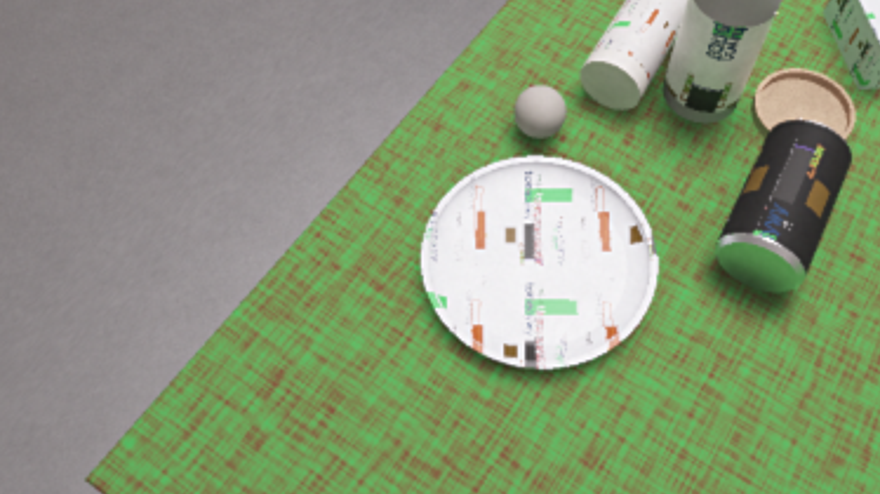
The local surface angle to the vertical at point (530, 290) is 90 deg.
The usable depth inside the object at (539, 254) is 1.1 cm.
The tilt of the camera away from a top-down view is 28 deg.
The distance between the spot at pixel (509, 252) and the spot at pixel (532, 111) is 11.4 cm.
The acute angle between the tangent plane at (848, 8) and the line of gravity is 1 deg.
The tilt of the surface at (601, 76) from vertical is 0 deg.
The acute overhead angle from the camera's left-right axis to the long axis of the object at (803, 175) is 59 deg.
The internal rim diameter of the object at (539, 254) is 16.6 cm.
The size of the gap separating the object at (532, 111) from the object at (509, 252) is 1.8 cm.
